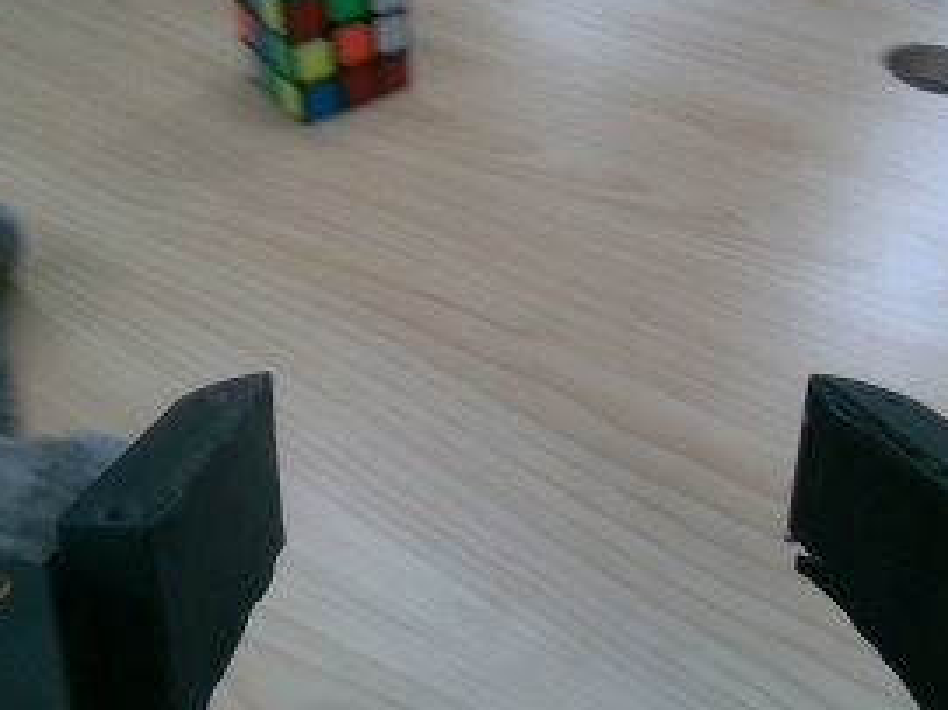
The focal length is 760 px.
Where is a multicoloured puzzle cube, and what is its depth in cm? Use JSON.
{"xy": [320, 1], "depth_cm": 29.3}
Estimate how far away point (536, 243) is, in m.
0.277
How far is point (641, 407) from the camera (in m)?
0.230
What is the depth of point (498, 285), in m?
0.263
